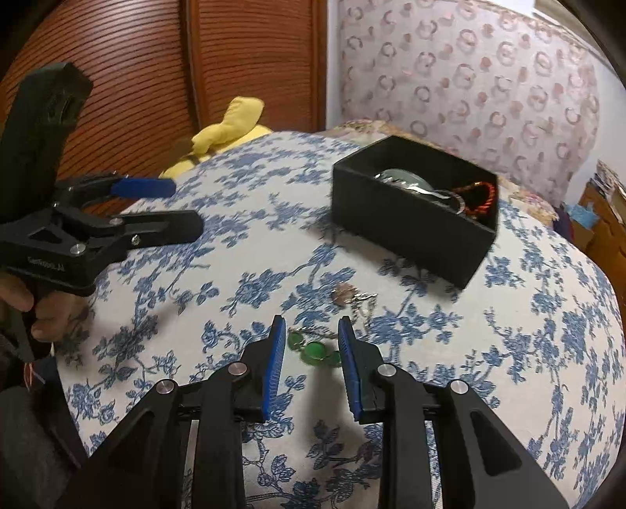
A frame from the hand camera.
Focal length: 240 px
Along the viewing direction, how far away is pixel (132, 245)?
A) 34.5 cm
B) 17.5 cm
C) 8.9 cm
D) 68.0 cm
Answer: C
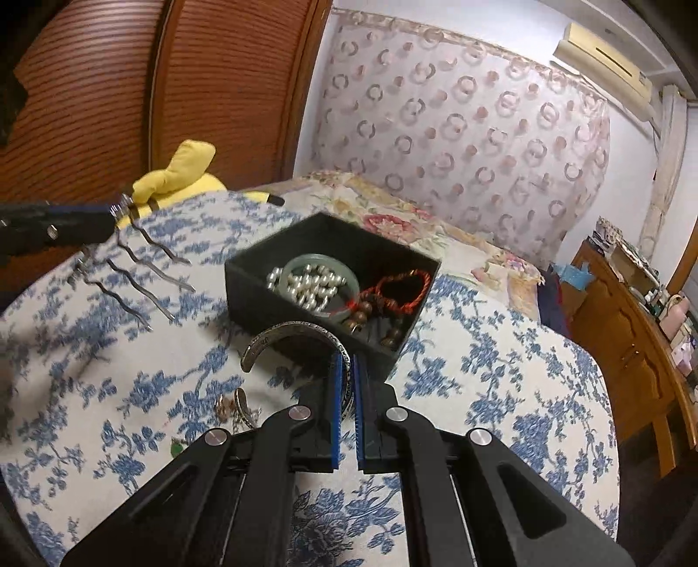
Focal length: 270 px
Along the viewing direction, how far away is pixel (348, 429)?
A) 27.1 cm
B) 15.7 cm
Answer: B
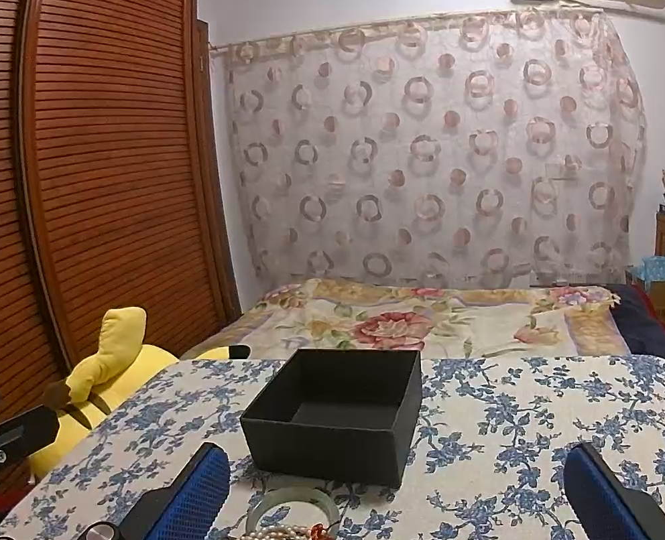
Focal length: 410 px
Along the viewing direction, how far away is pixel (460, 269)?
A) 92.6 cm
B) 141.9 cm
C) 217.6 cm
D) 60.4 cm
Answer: C
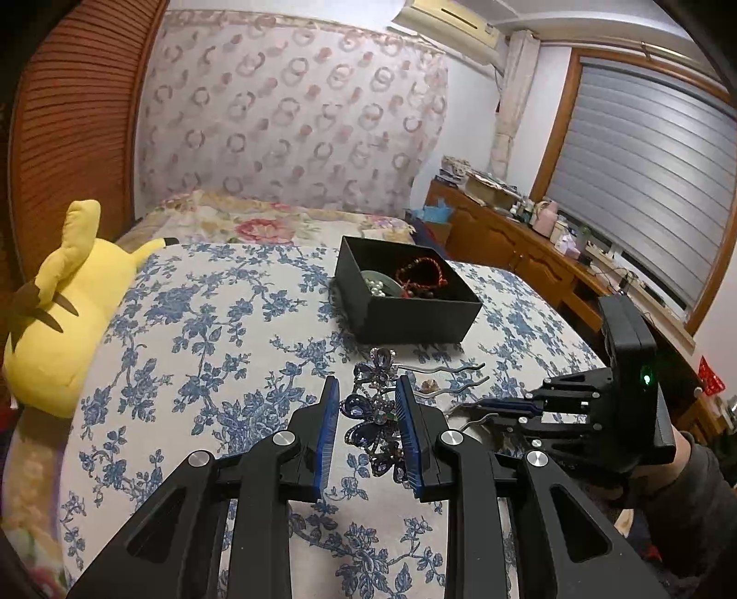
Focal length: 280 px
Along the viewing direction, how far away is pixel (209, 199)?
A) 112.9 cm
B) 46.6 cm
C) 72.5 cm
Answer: A
